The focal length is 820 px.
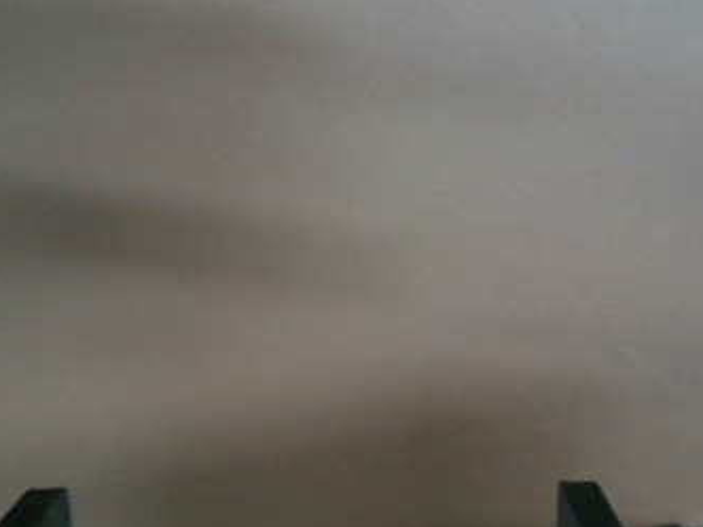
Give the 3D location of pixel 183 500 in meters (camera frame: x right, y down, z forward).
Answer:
(-0.076, 0.107, 0.383)

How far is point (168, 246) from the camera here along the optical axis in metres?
0.339

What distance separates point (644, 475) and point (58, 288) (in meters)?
0.286

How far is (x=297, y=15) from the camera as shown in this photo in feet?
1.020

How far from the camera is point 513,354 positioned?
37.4 centimetres

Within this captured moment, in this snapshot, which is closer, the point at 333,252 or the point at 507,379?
the point at 333,252

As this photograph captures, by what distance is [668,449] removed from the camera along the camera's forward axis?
400 mm

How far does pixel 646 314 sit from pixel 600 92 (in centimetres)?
10.7

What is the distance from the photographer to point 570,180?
0.347 m

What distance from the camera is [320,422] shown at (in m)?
0.376

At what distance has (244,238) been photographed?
13.43 inches

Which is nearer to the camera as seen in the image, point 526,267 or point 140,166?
point 140,166

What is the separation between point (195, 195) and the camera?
33.3 centimetres

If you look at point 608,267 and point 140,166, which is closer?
point 140,166

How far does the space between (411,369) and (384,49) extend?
142mm

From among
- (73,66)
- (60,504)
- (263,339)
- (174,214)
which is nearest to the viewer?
(60,504)

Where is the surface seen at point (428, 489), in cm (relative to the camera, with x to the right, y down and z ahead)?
(3.7, 10.6, 39.5)

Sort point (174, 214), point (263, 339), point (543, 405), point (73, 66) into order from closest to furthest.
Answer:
1. point (73, 66)
2. point (174, 214)
3. point (263, 339)
4. point (543, 405)

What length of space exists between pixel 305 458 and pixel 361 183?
0.131m

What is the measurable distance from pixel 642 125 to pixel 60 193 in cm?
24.1

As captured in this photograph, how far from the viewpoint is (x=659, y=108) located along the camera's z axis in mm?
339

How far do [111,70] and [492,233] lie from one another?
169 mm

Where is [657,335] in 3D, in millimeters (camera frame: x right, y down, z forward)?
(141, 33, 377)
